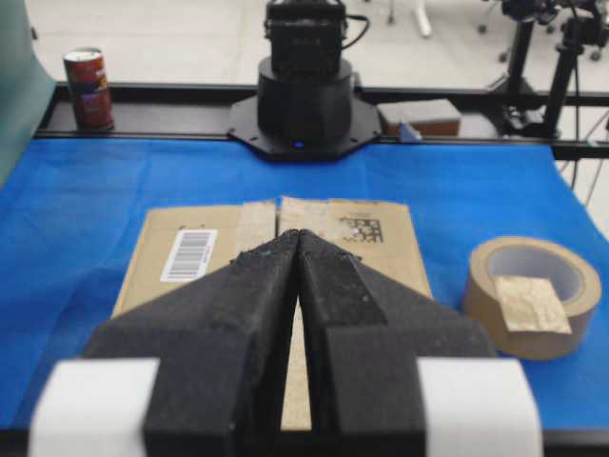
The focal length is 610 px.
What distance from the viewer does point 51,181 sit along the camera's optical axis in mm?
702

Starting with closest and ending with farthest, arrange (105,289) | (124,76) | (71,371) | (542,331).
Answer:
(71,371), (542,331), (105,289), (124,76)

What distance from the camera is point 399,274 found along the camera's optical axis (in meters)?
0.41

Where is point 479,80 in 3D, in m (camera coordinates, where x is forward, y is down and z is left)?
(2.993, -0.711, -0.916)

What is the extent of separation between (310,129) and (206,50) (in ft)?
8.78

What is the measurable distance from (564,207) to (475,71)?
2.60 meters

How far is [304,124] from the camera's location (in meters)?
0.76

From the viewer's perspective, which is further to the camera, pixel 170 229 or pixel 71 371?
pixel 170 229

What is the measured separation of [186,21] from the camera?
3.69 m

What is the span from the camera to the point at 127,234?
61.1 cm

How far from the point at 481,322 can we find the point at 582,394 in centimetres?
9.1

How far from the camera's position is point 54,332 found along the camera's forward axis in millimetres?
488

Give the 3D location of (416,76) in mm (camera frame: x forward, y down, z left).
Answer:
(3023, -737, -610)

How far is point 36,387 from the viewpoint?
0.44m

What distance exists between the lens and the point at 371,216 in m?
0.47

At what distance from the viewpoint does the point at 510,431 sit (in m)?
0.06

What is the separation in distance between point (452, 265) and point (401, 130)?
0.27m

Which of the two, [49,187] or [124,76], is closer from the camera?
[49,187]

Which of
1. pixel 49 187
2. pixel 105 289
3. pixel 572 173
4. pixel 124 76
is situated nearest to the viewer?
pixel 105 289

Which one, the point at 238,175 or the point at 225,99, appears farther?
the point at 225,99

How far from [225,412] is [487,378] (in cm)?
2.8

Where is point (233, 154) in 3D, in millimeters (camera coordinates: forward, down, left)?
(762, -87, 76)

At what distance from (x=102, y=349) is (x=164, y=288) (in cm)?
33.3
